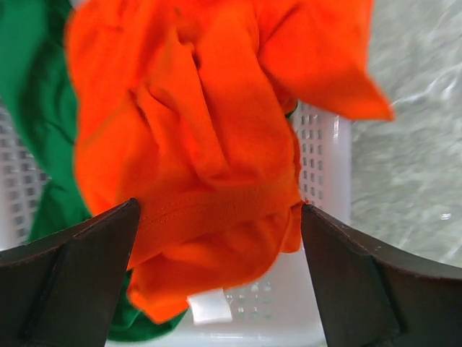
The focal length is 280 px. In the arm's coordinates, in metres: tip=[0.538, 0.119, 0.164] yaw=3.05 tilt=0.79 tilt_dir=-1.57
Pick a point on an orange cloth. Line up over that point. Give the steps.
Orange cloth: at (186, 84)
Going straight down, the gripper lands at: (221, 204)
Error right in the picture ≈ -0.020 m
Error up in the picture ≈ 0.066 m
Picture right, in the arm's axes = (cos(yaw), sin(yaw)) = (cos(3.05), sin(3.05)) = (-0.996, 0.091)
Picture up, in the arm's axes = (-sin(yaw), cos(yaw)) = (-0.091, -0.996)
Move = error right × picture right + error up × picture up = -0.020 × (-0.996, 0.091) + 0.066 × (-0.091, -0.996) = (0.014, -0.068) m
New position = tip + move = (0.538, 0.119) + (0.014, -0.068) = (0.552, 0.051) m
Distance to move = √(0.014² + (-0.068)²) = 0.069 m
Lined up to begin with (within 0.02 m)? 0.069 ≥ 0.02, so no
